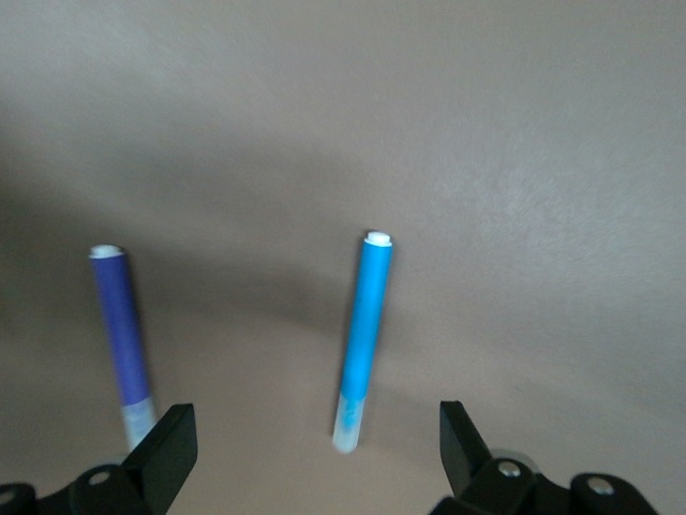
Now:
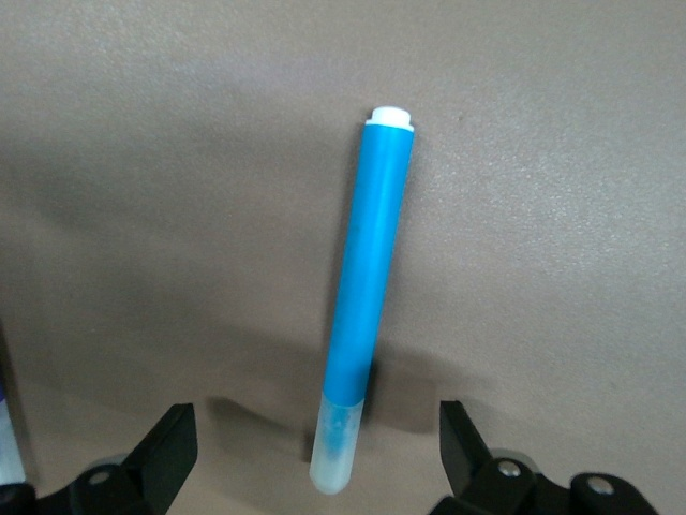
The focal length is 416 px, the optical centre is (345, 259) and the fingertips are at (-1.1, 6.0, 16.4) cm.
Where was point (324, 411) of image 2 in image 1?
[341, 403]
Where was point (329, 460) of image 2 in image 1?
[344, 433]
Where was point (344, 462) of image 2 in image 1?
[354, 434]
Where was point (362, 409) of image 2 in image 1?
[365, 401]
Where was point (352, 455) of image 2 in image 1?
[358, 430]
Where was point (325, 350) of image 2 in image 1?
[341, 367]
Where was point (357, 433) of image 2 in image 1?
[361, 417]
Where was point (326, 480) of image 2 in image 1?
[342, 445]
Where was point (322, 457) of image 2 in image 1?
[340, 431]
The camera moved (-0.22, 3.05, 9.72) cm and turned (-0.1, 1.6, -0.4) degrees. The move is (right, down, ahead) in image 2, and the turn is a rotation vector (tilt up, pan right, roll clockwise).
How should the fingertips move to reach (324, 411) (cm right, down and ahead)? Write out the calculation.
Match in image 1: (341, 403)
Lens distortion: small
Corrected for the turn = (341, 403) rotated by (0.1, -1.6, 0.4) degrees = (328, 402)
Disparity in y = 402 - 411 = -9 px, too small to triangulate
Depth by eye: about 14.2 cm
Right of the camera = (x - centre x) * depth / focal length = (324 - 345) * 14.2 / 416 = -0.7 cm
Down from the camera = (y - centre y) * depth / focal length = (411 - 259) * 14.2 / 416 = 5.2 cm
Offset = (right, down, depth) - fingertips = (-0.7, 5.2, 14.2) - (-1.1, 6.0, 16.4) = (0.4, -0.8, -2.2) cm
Between the fingers? yes
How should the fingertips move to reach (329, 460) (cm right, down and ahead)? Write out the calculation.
Match in image 1: (344, 433)
Lens distortion: small
Corrected for the turn = (344, 433) rotated by (0.1, -1.6, 0.4) degrees = (331, 432)
Disparity in y = 432 - 460 = -28 px
Pixels from centre = 432 - 259 = 173 px
Depth = (focal length * move down - pixels from centre * move ahead) / disparity = (416 * 3.05 - 173 * 9.72) / (-28) = (1268.8 - 1681.56) / (-28) = -412.76 / (-28) = 14.7 cm
Right of the camera = (x - centre x) * depth / focal length = (329 - 345) * 14.7 / 416 = -0.6 cm
Down from the camera = (y - centre y) * depth / focal length = (460 - 259) * 14.7 / 416 = 7.1 cm
Offset = (right, down, depth) - fingertips = (-0.6, 7.1, 14.7) - (-1.1, 6.0, 16.4) = (0.5, 1.1, -1.7) cm
Between the fingers? yes
